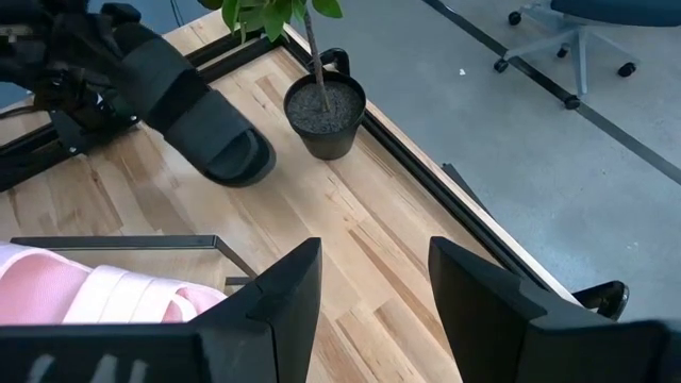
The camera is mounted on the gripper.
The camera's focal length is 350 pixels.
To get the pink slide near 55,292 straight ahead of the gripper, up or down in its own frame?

down

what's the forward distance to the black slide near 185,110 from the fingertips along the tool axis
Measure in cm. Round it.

32 cm

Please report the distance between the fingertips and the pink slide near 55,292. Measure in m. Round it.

0.31 m

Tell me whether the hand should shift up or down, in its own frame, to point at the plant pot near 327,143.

down

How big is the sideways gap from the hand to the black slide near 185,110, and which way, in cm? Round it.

left 20 cm

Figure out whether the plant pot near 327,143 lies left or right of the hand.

left

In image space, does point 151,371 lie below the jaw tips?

yes

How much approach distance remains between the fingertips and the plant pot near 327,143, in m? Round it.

0.41 m

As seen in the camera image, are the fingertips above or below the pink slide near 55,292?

above

